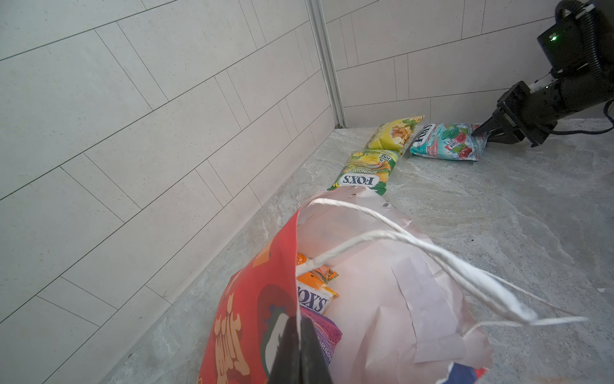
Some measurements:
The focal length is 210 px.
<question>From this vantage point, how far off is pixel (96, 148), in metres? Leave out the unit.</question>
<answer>0.384</answer>
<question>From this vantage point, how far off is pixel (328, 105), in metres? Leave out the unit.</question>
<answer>0.827</answer>
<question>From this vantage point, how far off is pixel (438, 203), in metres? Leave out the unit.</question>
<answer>0.423</answer>
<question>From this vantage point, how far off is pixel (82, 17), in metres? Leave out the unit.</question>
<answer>0.345</answer>
